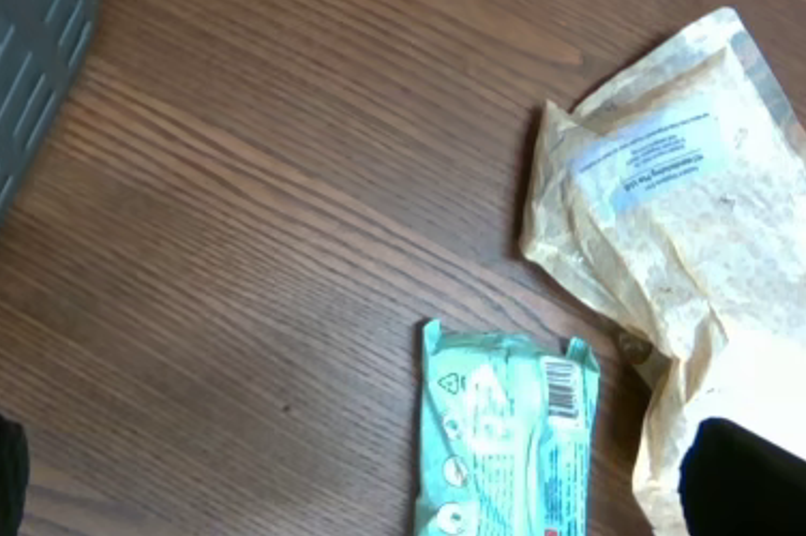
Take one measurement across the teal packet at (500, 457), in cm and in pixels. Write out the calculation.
Real span ≈ 6.9 cm
Edges: (421, 454), (588, 462)
Span in the image = √((588 - 421)² + (462 - 454)²) = 167 px
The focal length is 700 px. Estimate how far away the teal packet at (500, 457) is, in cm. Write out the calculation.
Distance from the camera = focal length × real span / span in the image = 700 × 6.9 / 167 = 28.9 cm
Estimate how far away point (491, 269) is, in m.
0.327
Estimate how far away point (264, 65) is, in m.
0.333
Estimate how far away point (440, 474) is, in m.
0.289
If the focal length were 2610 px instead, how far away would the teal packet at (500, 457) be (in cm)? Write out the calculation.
Distance from the camera = focal length × real span / span in the image = 2610 × 6.9 / 167 = 107.8 cm
